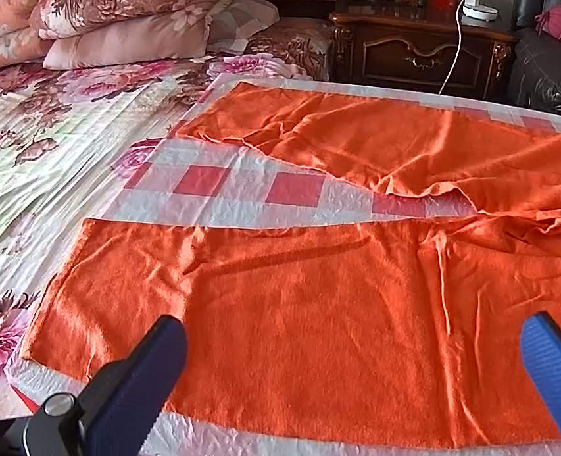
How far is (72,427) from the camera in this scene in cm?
7.1

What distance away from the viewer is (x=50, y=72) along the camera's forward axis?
3.901 ft

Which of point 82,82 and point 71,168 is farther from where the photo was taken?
point 82,82

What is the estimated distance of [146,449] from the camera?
0.247 metres

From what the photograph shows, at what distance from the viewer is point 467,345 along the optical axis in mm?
276

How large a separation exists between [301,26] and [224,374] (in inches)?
50.86

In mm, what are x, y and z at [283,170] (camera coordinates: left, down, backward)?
(-2, -65, -460)

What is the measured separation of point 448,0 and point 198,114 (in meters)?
0.983

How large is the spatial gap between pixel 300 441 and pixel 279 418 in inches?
0.83

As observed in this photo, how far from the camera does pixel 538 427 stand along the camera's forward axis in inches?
8.49

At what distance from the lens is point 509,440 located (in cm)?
21.5

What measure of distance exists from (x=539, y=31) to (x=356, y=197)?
3.133ft

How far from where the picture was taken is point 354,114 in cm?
54.3

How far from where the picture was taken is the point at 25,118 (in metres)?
0.938

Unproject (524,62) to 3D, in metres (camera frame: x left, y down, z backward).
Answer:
(-0.622, -0.433, -0.849)

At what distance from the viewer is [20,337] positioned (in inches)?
17.70

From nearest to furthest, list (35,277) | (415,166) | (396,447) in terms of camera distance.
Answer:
(396,447), (415,166), (35,277)

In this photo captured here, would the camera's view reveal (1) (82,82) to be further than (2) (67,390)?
Yes

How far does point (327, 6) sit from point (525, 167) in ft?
3.813

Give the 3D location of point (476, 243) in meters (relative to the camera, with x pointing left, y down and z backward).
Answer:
(-0.180, 0.016, -0.343)

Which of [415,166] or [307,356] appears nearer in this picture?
[307,356]

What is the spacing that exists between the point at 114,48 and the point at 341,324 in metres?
1.129

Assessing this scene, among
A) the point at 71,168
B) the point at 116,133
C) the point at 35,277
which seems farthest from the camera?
the point at 116,133
